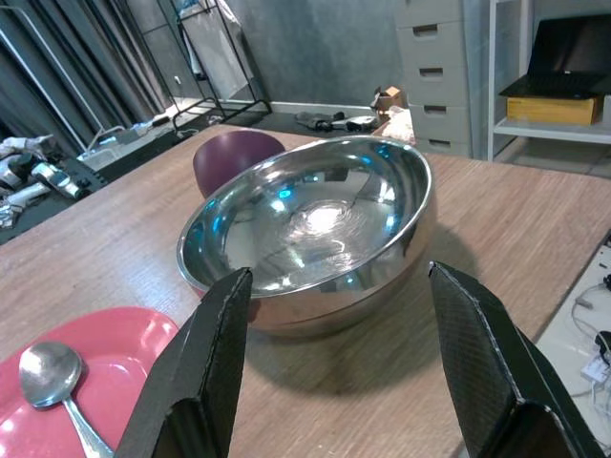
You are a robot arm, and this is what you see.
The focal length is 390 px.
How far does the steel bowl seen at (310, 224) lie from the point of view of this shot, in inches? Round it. ~11 inches
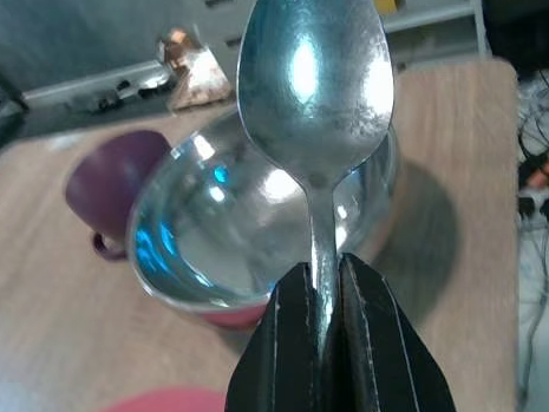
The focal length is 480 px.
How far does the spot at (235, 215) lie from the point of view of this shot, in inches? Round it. ~12 inches
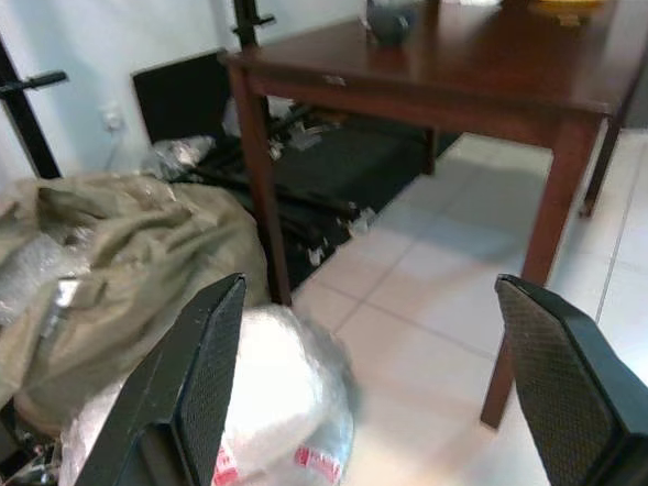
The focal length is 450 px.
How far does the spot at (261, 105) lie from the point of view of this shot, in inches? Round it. ~36 inches
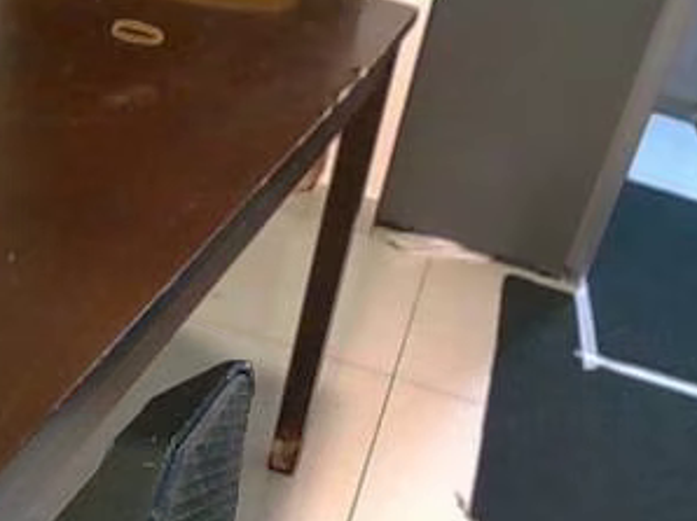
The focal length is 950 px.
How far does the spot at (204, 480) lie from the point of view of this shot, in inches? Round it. ~4 inches
